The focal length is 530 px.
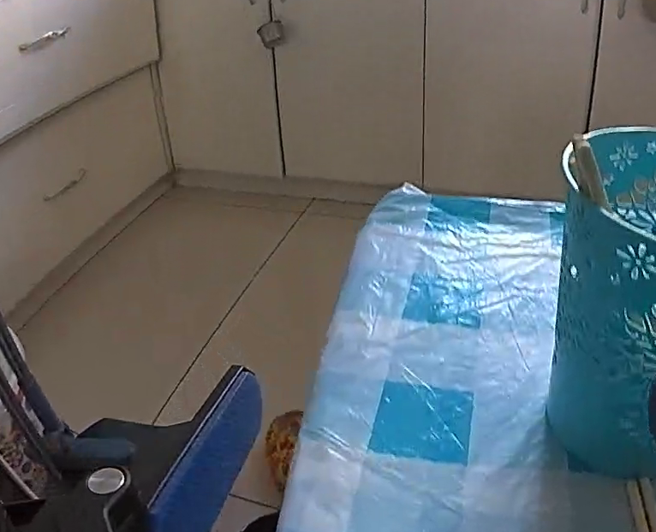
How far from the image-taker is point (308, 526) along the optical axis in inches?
9.62

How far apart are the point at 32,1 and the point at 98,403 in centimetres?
77.5

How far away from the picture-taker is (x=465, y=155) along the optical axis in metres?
1.17

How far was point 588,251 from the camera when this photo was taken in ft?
0.62

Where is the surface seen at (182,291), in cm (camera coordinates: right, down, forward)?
(-32.6, 5.8, 114.7)

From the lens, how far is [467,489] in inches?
9.91

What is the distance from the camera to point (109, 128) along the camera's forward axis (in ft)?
3.97

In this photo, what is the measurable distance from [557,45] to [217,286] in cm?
88.8

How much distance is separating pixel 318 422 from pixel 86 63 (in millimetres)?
1079

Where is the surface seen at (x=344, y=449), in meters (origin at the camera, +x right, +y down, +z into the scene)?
(0.006, 0.102, 0.282)

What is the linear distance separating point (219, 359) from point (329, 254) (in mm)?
376

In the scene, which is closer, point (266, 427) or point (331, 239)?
point (266, 427)

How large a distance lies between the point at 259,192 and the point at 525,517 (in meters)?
1.29

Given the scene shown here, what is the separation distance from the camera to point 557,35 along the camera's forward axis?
0.93m

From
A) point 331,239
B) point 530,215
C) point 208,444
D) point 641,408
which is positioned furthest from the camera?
point 331,239

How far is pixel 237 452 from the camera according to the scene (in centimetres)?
10.8

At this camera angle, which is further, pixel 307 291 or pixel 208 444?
pixel 307 291

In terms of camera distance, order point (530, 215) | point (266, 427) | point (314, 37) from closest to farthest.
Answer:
point (530, 215) → point (266, 427) → point (314, 37)

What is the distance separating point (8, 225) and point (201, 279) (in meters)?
0.46

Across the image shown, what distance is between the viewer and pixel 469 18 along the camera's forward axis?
0.98m

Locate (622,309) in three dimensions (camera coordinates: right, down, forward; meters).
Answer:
(0.114, 0.019, 0.183)

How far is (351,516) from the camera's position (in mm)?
247

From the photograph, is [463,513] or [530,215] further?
[530,215]
